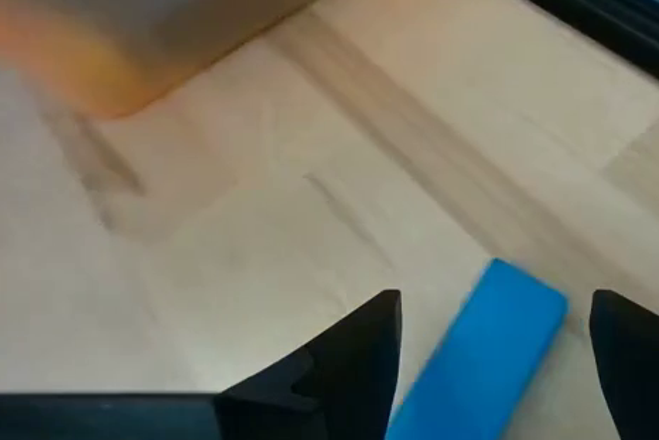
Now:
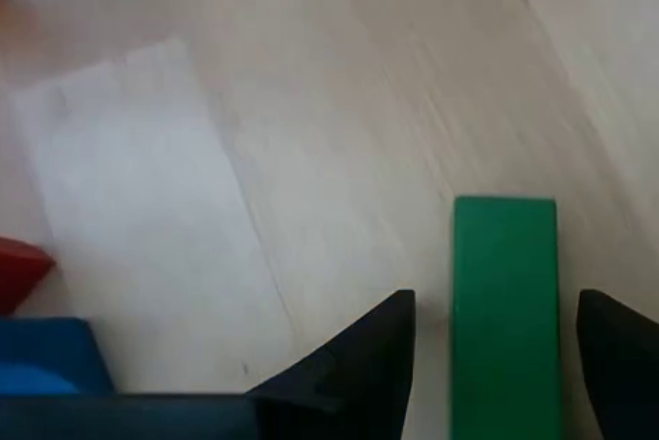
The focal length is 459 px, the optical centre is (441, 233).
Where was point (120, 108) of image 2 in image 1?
out of view
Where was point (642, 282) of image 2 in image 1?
out of view
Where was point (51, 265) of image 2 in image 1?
out of view
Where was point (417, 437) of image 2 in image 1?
out of view
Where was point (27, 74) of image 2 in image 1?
out of view
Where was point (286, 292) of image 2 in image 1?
out of view
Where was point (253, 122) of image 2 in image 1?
out of view
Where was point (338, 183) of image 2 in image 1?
out of view
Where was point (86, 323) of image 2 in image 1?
out of view
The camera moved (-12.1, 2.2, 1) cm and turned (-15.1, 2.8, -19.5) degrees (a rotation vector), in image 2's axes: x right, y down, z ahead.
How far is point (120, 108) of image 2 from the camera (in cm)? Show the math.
Same point in image 1: out of view, so can't triangulate
Estimated depth ≈ 12.1 cm
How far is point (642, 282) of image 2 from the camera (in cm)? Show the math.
Same point in image 1: out of view, so can't triangulate
Estimated depth ≈ 11.8 cm
